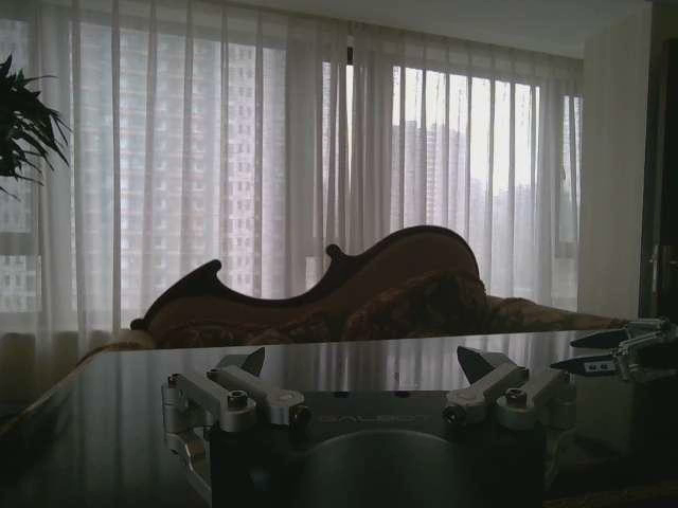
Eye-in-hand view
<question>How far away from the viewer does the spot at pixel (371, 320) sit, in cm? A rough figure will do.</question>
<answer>about 179 centimeters</answer>
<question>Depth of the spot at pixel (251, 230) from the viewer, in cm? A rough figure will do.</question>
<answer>about 249 centimeters</answer>
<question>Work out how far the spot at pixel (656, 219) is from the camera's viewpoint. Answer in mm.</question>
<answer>about 2059 millimeters</answer>
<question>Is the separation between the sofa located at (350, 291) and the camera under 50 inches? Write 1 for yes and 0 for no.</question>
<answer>0</answer>
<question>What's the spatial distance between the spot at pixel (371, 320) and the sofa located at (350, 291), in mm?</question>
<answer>about 259 millimeters</answer>
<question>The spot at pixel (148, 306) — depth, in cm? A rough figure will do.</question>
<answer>about 234 centimeters</answer>
